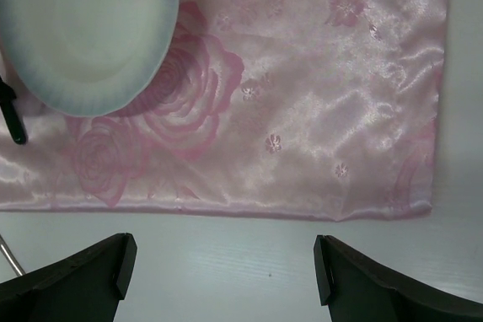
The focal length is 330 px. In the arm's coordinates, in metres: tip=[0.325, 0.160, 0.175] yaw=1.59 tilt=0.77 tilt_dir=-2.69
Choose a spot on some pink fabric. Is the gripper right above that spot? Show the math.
Pink fabric: at (292, 109)
Where the gripper would land: (296, 191)
Error right in the picture ≈ -0.006 m
Error up in the picture ≈ 0.069 m
Picture right, in the arm's axes = (cos(yaw), sin(yaw)) = (cos(1.59), sin(1.59)) = (-0.019, 1.000)
Picture up, in the arm's axes = (-sin(yaw), cos(yaw)) = (-1.000, -0.019)
Move = error right × picture right + error up × picture up = -0.006 × (-0.019, 1.000) + 0.069 × (-1.000, -0.019) = (-0.069, -0.007) m
Goal = tip + move = (0.325, 0.160) + (-0.069, -0.007) = (0.256, 0.153) m
Length of the move = √((-0.069)² + (-0.007)²) = 0.069 m
Lined up (within 0.02 m)? 0.069 ≥ 0.02, so no
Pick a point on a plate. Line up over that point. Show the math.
Plate: at (85, 55)
Where the gripper would land: (296, 191)
Error right in the picture ≈ -0.224 m
Error up in the picture ≈ 0.129 m
Picture right, in the arm's axes = (cos(yaw), sin(yaw)) = (cos(1.59), sin(1.59)) = (-0.019, 1.000)
Picture up, in the arm's axes = (-sin(yaw), cos(yaw)) = (-1.000, -0.019)
Move = error right × picture right + error up × picture up = -0.224 × (-0.019, 1.000) + 0.129 × (-1.000, -0.019) = (-0.125, -0.226) m
Goal = tip + move = (0.325, 0.160) + (-0.125, -0.226) = (0.200, -0.066) m
Length of the move = √((-0.125)² + (-0.226)²) = 0.258 m
Already lined up (within 0.02 m)? 0.258 ≥ 0.02, so no
